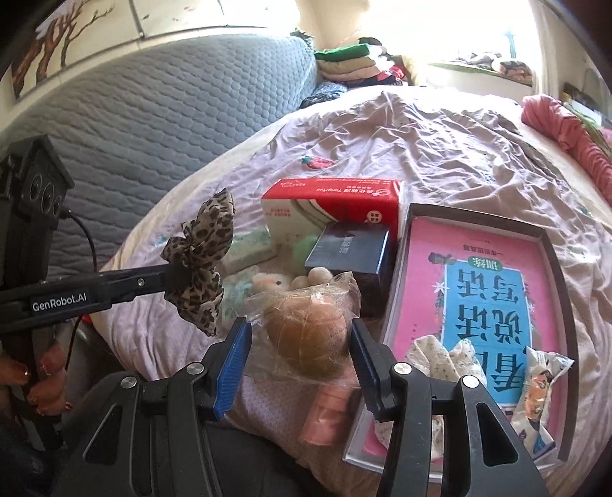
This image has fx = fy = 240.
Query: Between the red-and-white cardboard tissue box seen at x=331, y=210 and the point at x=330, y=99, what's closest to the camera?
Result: That would be the red-and-white cardboard tissue box seen at x=331, y=210.
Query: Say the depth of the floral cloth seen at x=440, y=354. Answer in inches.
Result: Maybe 6.0 in.
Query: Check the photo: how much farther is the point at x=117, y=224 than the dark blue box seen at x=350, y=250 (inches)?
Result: The point at x=117, y=224 is 10.3 in farther back.
